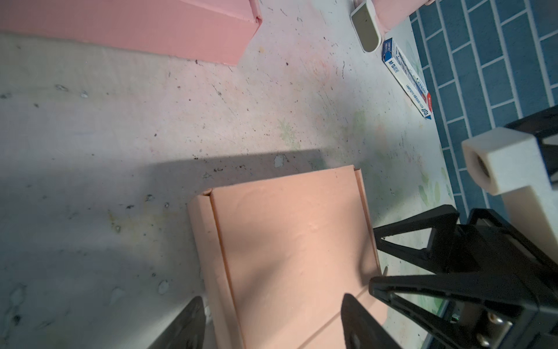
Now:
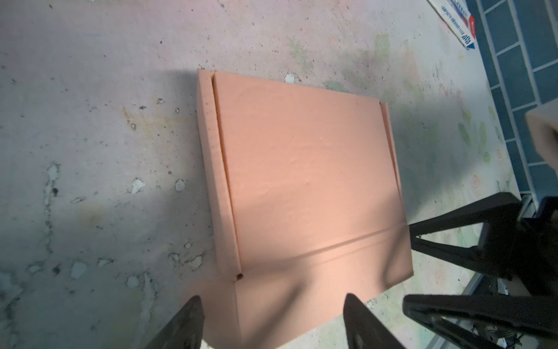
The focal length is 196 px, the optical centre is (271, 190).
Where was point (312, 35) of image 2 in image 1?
[301, 116]
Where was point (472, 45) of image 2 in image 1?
[429, 117]
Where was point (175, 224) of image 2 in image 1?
[154, 333]
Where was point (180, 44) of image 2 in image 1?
[174, 135]
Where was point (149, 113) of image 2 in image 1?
[136, 212]
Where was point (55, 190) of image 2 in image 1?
[17, 318]
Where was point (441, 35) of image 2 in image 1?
[405, 109]
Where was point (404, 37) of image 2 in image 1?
[377, 112]
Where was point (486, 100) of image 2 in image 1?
[439, 162]
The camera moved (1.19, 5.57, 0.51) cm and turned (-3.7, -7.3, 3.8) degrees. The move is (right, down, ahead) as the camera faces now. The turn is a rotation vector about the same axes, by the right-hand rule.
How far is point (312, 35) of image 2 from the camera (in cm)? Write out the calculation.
In image 1: (301, 116)
Lens distortion: small, but non-square pixels can throw off triangulation
Depth ~ 20.1 cm
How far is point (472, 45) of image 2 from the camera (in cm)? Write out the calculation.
In image 1: (429, 117)
Lens distortion: small, but non-square pixels can throw off triangulation
Depth ~ 39.3 cm
